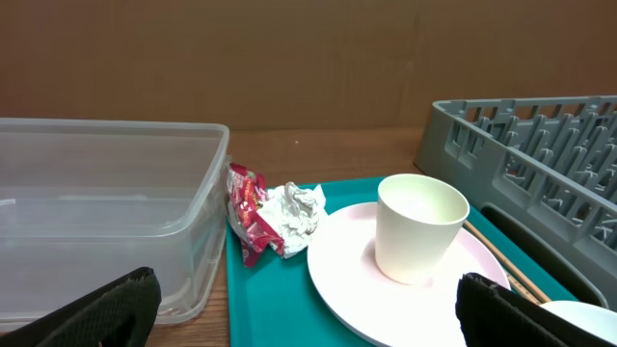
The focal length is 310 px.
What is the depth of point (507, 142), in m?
0.541
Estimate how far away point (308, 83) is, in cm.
58.9
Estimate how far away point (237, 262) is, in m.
0.302
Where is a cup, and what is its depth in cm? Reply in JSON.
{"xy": [422, 210], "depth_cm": 30.4}
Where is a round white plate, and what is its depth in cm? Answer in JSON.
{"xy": [401, 314], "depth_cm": 26.9}
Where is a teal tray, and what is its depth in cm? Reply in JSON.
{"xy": [281, 316], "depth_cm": 26.5}
